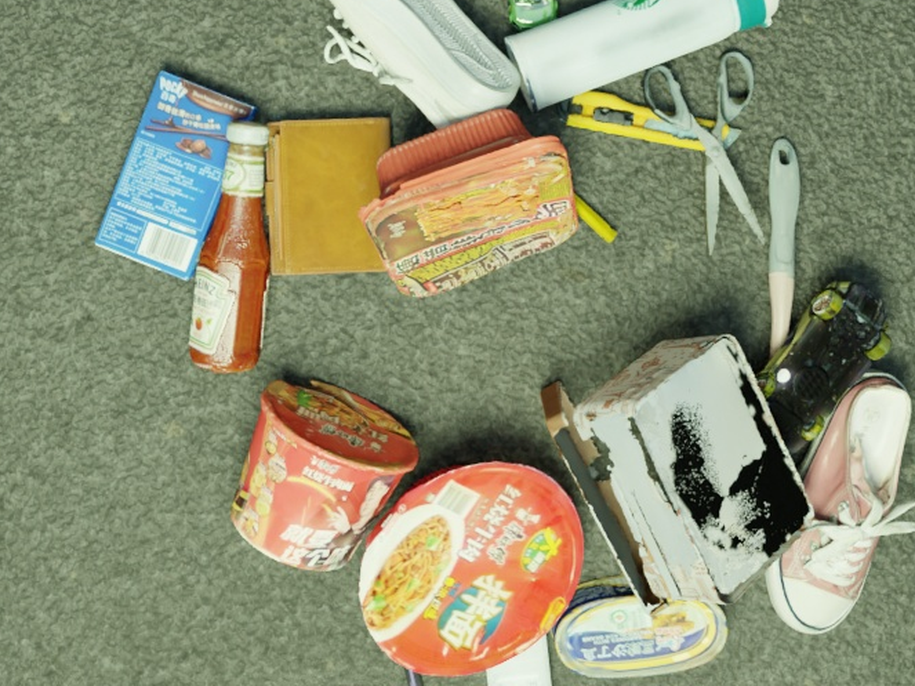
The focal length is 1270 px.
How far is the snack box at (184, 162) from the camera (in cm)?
106.4
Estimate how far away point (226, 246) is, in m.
1.015
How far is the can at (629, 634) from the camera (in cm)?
108.2
